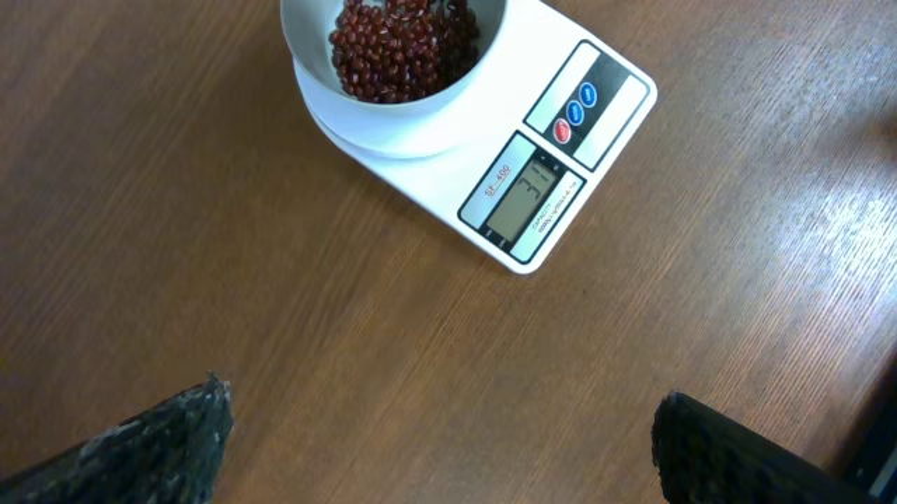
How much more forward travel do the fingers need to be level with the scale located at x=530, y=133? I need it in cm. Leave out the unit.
22.2
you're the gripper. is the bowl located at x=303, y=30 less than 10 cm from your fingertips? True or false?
false
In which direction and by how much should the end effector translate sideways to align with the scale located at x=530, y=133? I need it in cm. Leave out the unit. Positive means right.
+5.2
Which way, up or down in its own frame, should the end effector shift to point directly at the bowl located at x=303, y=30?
up
